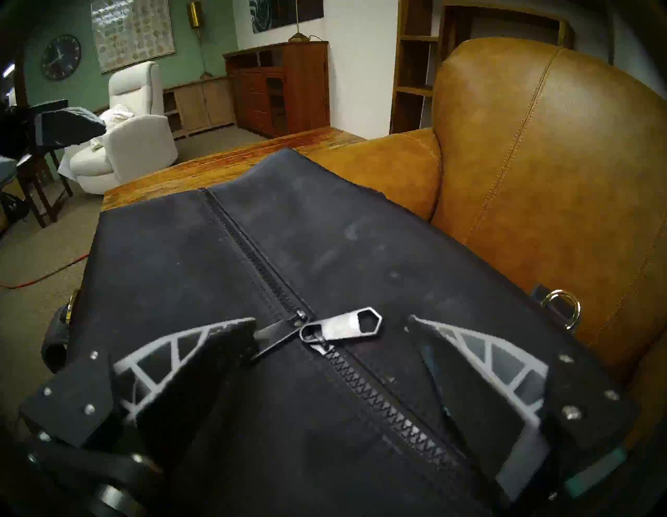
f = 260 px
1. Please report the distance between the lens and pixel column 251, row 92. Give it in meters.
2.645 m
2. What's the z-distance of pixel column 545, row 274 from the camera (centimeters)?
37.7 cm
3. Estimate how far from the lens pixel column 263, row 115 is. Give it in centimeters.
261.1 cm
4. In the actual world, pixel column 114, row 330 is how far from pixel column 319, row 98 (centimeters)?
261.7 cm
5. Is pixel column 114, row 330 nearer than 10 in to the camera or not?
yes
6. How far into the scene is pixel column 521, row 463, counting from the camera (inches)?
1.6 in
